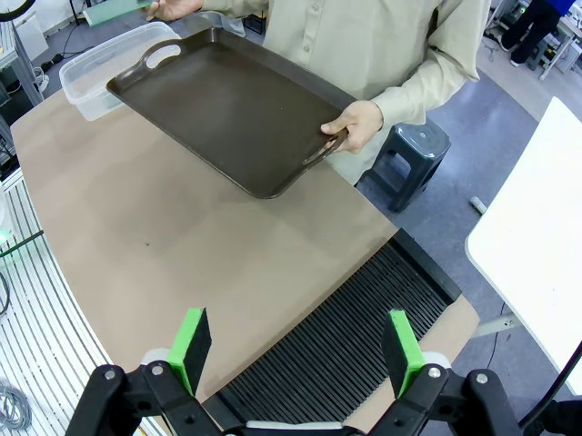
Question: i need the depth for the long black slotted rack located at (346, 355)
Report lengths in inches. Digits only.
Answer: 21.0

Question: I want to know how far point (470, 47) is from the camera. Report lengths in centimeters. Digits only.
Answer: 47.8

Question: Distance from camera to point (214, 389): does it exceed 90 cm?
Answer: no

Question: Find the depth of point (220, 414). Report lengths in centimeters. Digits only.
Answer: 46.6

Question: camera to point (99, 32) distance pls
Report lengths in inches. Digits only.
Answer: 87.9

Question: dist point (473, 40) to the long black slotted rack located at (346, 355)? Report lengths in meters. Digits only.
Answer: 0.613

